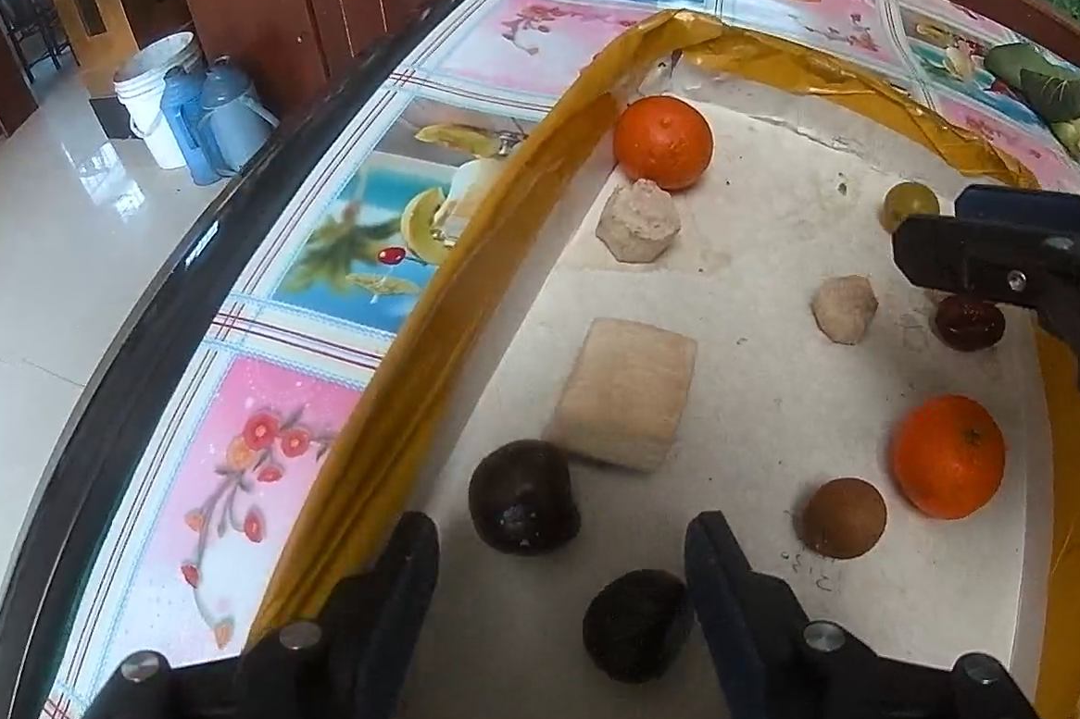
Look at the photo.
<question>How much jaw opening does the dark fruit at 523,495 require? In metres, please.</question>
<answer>0.024 m.</answer>
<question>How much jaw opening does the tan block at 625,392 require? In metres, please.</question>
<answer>0.028 m.</answer>
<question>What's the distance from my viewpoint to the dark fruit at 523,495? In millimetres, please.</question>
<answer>124 mm.</answer>
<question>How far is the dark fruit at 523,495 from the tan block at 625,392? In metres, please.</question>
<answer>0.032 m.</answer>
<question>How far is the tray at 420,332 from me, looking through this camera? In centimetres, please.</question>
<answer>11.7 cm.</answer>
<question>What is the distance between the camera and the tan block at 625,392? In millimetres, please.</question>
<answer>127 mm.</answer>
